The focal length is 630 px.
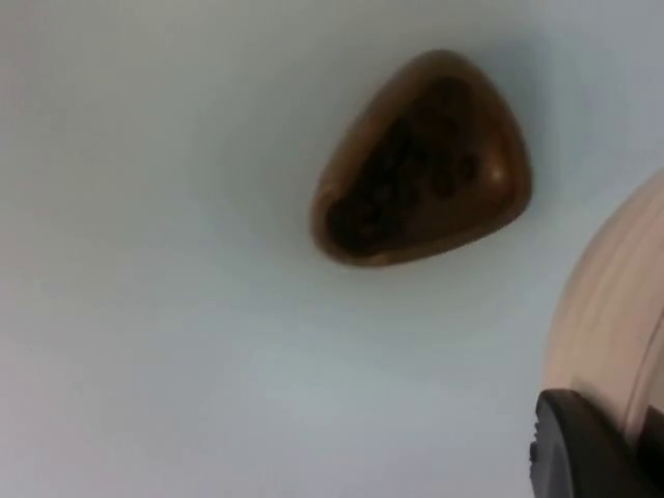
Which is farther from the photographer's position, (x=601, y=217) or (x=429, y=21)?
(x=601, y=217)

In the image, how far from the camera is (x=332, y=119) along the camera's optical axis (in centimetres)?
25.6

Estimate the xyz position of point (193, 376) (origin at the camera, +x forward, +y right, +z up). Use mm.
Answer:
(260, -58, -47)

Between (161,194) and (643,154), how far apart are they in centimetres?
21.6

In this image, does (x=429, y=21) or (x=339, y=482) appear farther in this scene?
(x=339, y=482)

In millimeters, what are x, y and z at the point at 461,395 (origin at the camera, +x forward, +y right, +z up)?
(293, 57, -62)

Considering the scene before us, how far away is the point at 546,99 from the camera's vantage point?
0.28 metres

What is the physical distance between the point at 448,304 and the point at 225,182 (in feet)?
0.37

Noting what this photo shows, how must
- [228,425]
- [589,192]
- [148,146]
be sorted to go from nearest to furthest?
[148,146], [228,425], [589,192]

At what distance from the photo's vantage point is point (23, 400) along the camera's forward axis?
0.802 feet

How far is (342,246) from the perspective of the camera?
0.843ft

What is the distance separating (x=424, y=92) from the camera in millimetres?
242

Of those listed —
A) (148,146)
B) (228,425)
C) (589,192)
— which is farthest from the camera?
(589,192)

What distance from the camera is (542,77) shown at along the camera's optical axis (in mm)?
276

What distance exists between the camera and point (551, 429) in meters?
0.11

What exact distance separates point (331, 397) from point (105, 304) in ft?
0.33

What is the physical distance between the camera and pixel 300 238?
0.857 ft

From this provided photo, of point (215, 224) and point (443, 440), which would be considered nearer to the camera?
point (215, 224)

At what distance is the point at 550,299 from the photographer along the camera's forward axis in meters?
0.30

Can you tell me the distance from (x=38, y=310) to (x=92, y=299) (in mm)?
19

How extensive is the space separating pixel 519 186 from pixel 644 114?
82mm

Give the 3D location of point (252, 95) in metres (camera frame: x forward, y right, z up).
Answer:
(0.246, -0.032, 0.063)

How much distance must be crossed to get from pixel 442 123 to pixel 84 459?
0.20 meters
